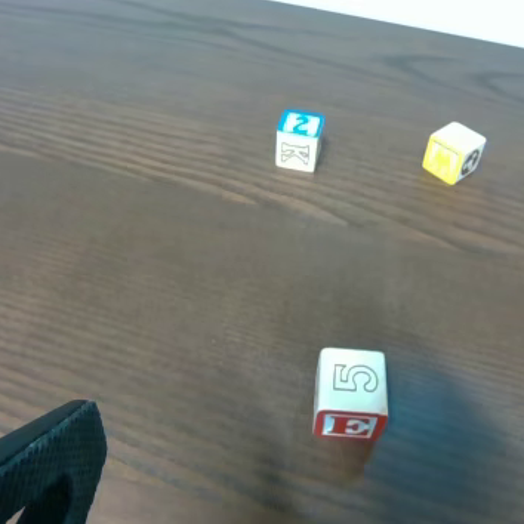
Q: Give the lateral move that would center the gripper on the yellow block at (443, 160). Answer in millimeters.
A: Around 90 mm right.
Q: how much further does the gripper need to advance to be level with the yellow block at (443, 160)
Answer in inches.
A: Roughly 10.8 in ahead of the tips.
